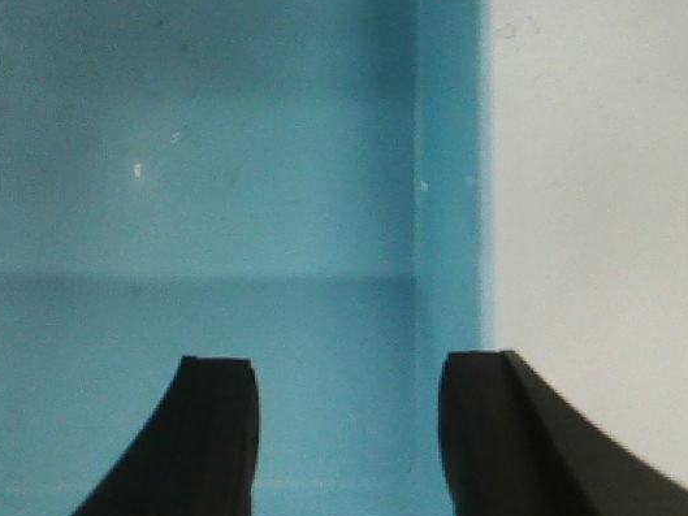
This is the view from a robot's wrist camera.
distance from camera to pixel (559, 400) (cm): 9.3
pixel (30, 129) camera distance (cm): 29.6
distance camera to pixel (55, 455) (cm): 27.5
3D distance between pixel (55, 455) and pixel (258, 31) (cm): 21.0
